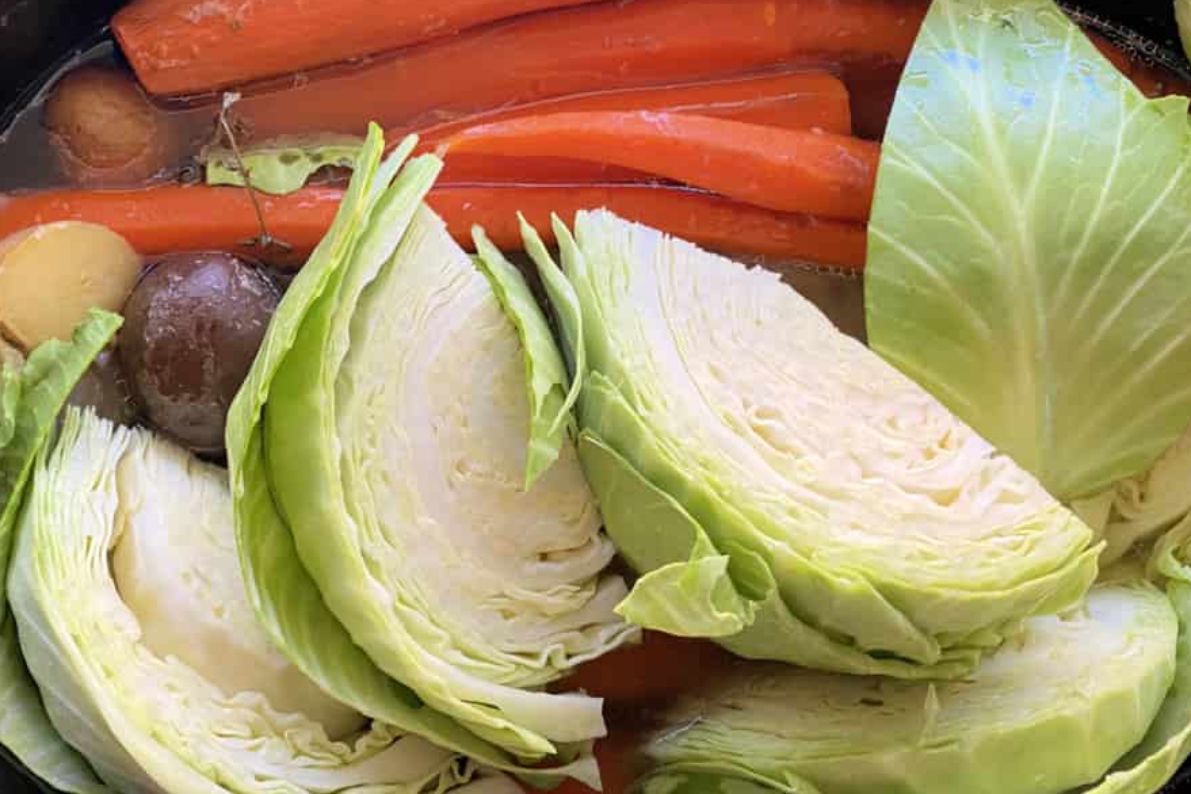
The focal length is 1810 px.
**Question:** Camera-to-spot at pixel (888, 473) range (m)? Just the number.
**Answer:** 0.332

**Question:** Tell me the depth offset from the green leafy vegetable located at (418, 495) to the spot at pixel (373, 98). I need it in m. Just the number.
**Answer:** 0.069

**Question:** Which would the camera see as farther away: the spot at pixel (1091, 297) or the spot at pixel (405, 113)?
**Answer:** spot at pixel (405, 113)

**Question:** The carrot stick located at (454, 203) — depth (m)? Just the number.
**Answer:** 0.389

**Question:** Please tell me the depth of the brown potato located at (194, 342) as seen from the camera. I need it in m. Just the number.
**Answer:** 0.358

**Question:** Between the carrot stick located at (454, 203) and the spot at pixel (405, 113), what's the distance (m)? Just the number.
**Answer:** 0.027

